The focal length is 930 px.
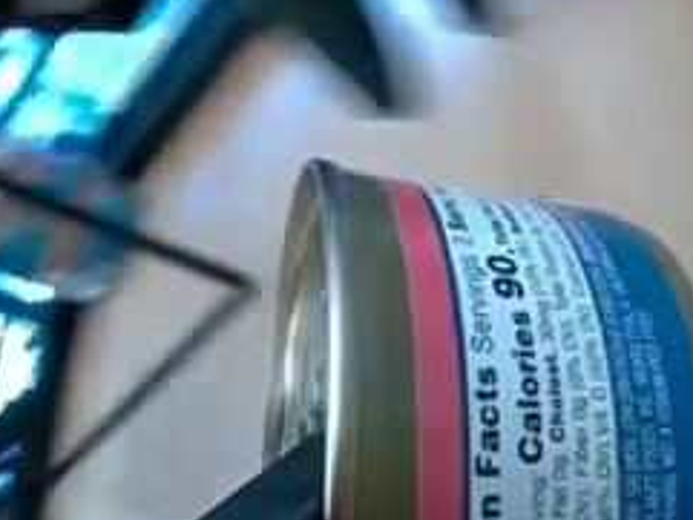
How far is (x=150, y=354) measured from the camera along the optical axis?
50.5cm

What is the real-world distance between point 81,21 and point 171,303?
0.966 feet

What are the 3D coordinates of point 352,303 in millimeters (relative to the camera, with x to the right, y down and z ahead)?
(1, 4, 85)

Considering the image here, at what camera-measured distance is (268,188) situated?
45.7 centimetres

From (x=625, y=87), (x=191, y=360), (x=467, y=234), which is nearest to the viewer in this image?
(x=467, y=234)

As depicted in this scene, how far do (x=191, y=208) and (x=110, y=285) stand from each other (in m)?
0.11

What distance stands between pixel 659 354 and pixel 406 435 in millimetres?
28

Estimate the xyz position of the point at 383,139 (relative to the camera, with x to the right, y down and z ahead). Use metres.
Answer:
(0.016, -0.047, 0.373)

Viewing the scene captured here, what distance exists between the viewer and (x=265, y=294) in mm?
414

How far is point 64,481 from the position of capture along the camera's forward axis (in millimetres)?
546

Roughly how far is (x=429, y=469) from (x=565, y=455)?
0.01 metres

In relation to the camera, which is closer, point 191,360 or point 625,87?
point 625,87

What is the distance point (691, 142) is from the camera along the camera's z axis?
0.748 ft

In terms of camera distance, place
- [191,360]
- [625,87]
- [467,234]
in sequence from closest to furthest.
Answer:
1. [467,234]
2. [625,87]
3. [191,360]

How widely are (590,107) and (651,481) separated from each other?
20.2 centimetres

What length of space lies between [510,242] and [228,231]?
394mm

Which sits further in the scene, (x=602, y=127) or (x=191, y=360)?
(x=191, y=360)

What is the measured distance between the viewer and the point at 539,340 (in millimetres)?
86

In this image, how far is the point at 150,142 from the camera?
633mm

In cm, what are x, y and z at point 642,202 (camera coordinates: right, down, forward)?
(7.7, -1.5, 23.5)

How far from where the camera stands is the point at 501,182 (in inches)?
11.50

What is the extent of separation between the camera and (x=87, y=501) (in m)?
0.50
